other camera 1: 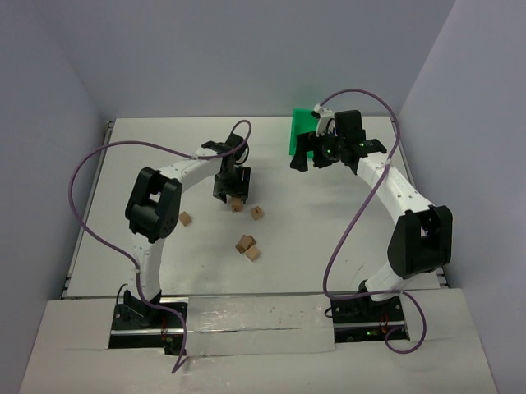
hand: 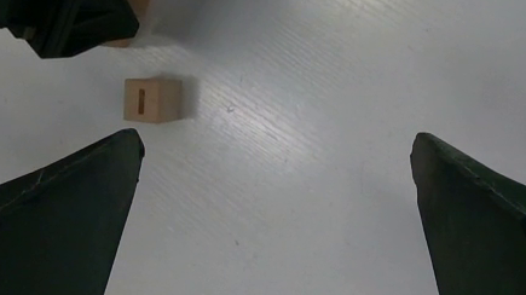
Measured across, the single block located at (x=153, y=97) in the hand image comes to 0.04 metres.
